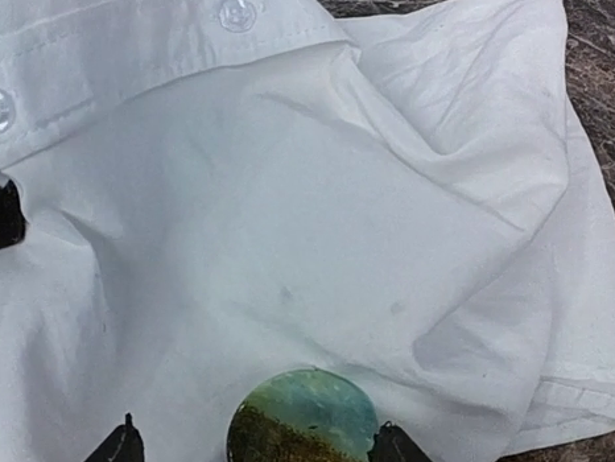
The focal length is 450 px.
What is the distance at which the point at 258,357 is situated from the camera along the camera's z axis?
13.0 centimetres

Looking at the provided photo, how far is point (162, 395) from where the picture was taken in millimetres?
129

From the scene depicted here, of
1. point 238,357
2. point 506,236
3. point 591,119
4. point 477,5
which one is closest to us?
point 506,236

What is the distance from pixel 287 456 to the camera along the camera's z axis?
4.47 inches

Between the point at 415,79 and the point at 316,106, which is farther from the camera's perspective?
the point at 415,79

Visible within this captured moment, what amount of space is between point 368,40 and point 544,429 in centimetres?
18.0

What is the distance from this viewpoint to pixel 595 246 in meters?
0.158

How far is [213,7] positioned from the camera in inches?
4.96

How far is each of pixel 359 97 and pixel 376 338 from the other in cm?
7.3

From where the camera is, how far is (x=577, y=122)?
7.33 inches

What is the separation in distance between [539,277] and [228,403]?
0.111 m

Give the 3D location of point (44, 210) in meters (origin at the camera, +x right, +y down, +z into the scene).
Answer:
(-0.072, -0.005, 0.110)

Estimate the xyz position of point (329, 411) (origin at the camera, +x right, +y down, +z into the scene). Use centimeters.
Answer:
(0.7, 4.9, 11.7)

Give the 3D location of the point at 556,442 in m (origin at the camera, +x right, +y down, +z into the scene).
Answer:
(0.092, 0.076, 0.136)

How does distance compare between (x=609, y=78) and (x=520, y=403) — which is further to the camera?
(x=609, y=78)

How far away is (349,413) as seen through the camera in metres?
0.117

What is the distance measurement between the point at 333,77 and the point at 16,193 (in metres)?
0.103

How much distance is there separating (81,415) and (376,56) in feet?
0.605

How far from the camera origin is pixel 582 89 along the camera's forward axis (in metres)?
0.205

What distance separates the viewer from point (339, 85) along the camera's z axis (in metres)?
0.141

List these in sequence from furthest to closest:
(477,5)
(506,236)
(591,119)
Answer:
(591,119) > (477,5) > (506,236)

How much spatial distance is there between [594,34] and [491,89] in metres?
0.172

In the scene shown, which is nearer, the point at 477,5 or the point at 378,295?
the point at 378,295
